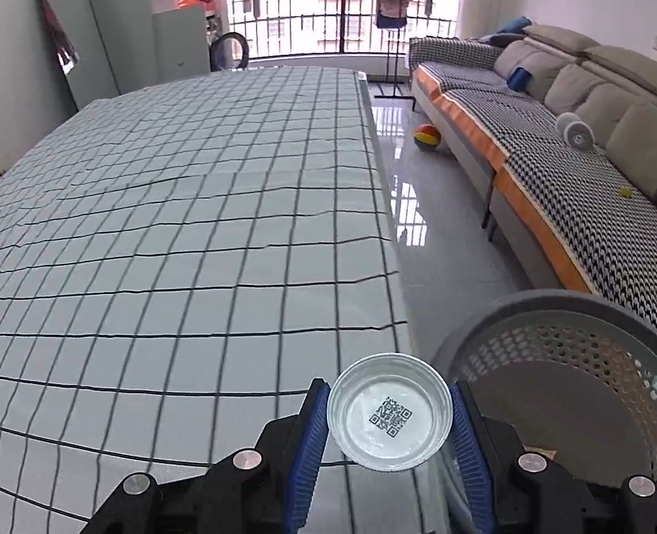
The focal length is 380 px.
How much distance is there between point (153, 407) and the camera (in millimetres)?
212

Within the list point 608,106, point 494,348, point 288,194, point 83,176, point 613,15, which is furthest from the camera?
point 613,15

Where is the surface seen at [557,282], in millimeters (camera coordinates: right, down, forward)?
(632, 36, 914)

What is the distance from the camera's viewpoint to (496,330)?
307 mm

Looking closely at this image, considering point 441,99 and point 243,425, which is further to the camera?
point 441,99

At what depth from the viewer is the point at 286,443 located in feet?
0.272

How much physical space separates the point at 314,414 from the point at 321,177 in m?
0.343

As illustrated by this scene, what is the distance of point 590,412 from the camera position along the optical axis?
318 millimetres

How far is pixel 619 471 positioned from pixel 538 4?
11.210ft

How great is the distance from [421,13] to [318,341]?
4082 millimetres

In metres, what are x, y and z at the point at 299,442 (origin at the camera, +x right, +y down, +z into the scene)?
(-0.008, 0.041, 0.083)

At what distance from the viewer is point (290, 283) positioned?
0.950 ft

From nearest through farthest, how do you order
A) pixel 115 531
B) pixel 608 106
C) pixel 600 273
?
pixel 115 531 < pixel 600 273 < pixel 608 106

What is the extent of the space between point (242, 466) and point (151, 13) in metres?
2.481

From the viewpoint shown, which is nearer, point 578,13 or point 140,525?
point 140,525

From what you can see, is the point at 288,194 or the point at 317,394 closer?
the point at 317,394

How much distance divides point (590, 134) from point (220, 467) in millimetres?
1652

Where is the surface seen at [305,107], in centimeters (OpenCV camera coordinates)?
(-4.7, -27.6, 61.6)

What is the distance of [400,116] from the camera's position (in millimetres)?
2695

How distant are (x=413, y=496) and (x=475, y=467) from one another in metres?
0.106

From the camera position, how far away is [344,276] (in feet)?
0.957

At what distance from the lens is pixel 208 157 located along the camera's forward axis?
0.479 metres

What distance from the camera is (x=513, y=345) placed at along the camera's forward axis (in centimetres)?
32.9
